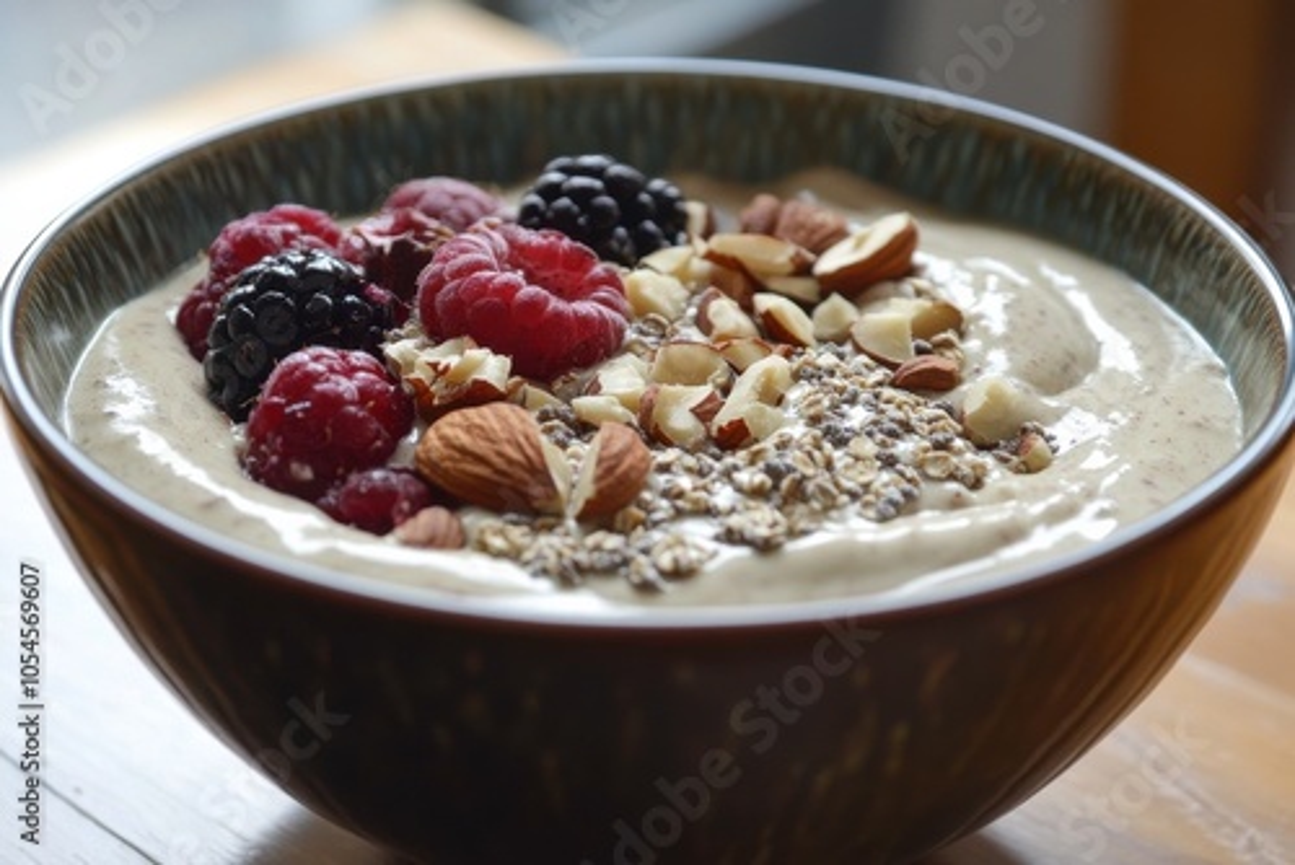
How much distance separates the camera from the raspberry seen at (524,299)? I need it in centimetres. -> 30.7
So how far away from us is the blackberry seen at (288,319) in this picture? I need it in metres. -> 0.307
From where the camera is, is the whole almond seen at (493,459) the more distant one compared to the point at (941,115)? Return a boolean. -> false
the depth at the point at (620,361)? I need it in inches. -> 12.3
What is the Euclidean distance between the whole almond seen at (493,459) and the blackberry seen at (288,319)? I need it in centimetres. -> 3.9
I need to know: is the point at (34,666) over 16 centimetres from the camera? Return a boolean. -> true
